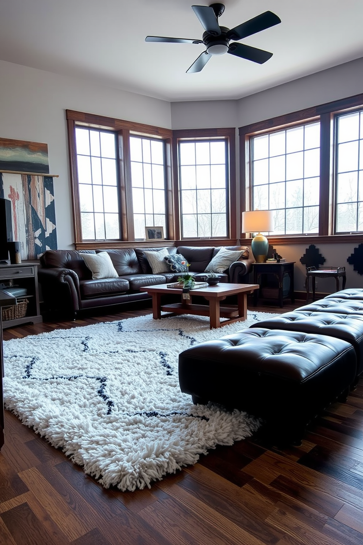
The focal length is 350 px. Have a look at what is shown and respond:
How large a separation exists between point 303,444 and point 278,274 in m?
3.46

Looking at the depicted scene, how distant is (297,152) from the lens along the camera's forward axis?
5.31 meters

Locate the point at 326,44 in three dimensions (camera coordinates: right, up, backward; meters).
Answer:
(1.73, 2.71, -4.17)

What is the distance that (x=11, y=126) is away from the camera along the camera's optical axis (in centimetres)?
446

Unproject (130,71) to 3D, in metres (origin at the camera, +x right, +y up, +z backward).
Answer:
(-0.69, 2.73, -4.74)

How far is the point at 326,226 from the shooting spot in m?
4.96

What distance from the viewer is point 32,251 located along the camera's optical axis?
15.2 ft

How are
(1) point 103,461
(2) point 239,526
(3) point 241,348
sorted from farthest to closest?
(3) point 241,348
(1) point 103,461
(2) point 239,526

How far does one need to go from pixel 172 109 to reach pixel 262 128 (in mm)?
1600

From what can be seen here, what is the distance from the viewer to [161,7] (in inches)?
132

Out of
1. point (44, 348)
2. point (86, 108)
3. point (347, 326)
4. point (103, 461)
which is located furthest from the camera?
point (86, 108)

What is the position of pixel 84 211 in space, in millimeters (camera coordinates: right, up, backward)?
(-1466, 914, -5270)

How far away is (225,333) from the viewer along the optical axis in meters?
3.18

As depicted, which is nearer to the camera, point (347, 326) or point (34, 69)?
point (347, 326)

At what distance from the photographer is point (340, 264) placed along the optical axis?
190 inches

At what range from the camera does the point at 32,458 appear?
1456 millimetres

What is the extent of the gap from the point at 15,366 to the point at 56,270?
1730 mm

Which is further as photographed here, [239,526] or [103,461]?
[103,461]

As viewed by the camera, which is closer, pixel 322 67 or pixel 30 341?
pixel 30 341

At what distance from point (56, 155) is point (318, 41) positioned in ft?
11.8

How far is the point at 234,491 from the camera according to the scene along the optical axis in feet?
3.96

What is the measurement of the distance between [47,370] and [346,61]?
16.8 ft

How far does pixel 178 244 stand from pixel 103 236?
1.37 meters
